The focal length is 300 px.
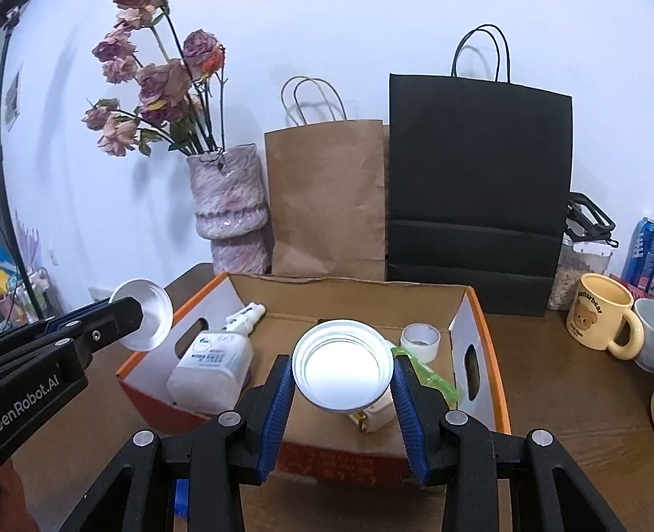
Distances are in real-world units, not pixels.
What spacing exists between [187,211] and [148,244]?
0.200m

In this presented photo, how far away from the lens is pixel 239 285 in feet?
1.329

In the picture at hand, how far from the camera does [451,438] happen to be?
0.207 ft

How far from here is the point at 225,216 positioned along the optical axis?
0.453 meters

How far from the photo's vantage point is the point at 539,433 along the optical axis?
2.16 inches

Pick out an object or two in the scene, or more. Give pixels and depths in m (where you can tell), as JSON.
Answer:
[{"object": "yellow mug", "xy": [599, 315]}, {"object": "tape roll", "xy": [421, 339], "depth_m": 0.313}, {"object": "black bag", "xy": [478, 189], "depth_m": 0.332}, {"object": "white spray bottle", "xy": [214, 358], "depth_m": 0.249}]

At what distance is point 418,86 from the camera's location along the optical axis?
0.310 metres

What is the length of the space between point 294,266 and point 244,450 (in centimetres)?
44.4

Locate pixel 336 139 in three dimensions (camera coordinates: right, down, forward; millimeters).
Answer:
(13, -188, 413)

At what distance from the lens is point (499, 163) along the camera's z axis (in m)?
0.310

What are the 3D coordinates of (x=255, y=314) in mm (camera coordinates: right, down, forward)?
(-96, 64, 388)

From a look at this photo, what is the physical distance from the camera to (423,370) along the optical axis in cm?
25.5

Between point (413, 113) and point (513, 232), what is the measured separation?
0.658 ft

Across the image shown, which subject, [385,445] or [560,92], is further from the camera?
[560,92]

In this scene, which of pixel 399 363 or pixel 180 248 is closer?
pixel 399 363

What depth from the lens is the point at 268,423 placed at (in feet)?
0.237

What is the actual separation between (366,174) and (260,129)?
226 mm

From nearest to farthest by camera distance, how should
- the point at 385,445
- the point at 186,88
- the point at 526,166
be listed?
1. the point at 385,445
2. the point at 526,166
3. the point at 186,88
